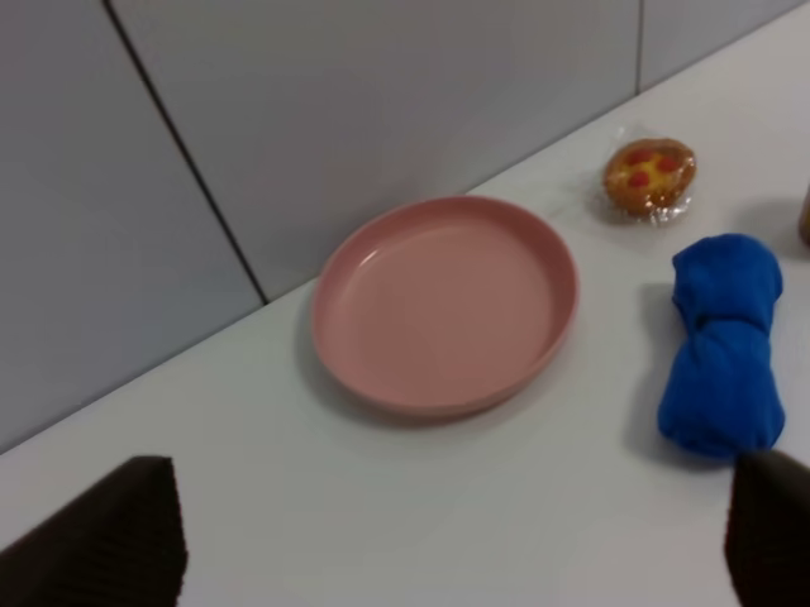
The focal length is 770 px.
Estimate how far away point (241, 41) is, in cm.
49.0
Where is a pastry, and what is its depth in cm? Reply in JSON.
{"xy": [648, 177], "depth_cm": 59.8}
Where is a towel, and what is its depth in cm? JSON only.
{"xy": [722, 345], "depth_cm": 45.4}
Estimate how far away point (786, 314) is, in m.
0.53
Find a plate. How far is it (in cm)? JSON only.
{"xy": [443, 302], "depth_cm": 57.4}
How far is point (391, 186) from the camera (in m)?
0.63
